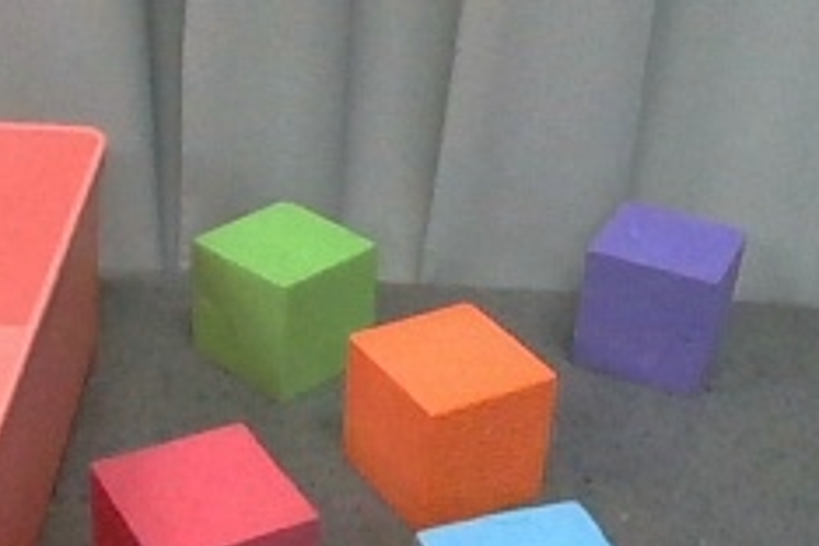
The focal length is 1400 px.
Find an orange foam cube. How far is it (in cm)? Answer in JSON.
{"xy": [446, 400], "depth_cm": 53.0}
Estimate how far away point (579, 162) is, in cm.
68.7
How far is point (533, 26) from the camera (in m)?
0.645
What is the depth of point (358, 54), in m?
0.678
